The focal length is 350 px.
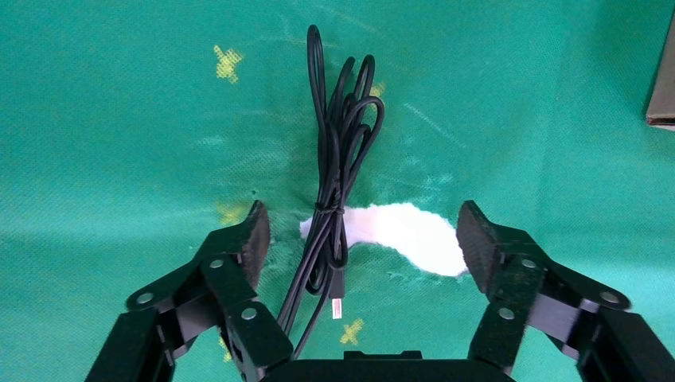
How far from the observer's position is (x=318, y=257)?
0.545ft

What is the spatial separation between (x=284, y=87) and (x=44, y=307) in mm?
155

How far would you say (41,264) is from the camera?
0.524 ft

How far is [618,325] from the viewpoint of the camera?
0.275 ft

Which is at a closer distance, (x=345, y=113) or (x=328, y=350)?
(x=345, y=113)

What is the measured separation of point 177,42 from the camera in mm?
150

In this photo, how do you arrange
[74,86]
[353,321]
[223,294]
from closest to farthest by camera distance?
1. [223,294]
2. [74,86]
3. [353,321]

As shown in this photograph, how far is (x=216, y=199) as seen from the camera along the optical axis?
0.539 feet

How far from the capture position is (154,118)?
15.4 centimetres

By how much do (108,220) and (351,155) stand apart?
0.382 ft

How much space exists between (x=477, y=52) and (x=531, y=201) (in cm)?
8.3

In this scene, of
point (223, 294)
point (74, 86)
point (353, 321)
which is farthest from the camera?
point (353, 321)

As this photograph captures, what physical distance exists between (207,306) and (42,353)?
0.13 metres

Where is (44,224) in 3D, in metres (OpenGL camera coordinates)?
(-0.135, -0.014, -0.157)

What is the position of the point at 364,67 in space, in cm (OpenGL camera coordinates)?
(1.1, 5.7, -15.6)

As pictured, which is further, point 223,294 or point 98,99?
point 98,99

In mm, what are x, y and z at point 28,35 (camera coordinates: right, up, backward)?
(-128, 66, -142)

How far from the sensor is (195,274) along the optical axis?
107 mm

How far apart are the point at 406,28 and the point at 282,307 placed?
5.79 inches

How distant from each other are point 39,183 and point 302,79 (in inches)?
4.96

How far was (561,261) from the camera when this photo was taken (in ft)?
0.64

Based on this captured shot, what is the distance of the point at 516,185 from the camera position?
18.3cm

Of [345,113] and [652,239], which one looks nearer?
[345,113]
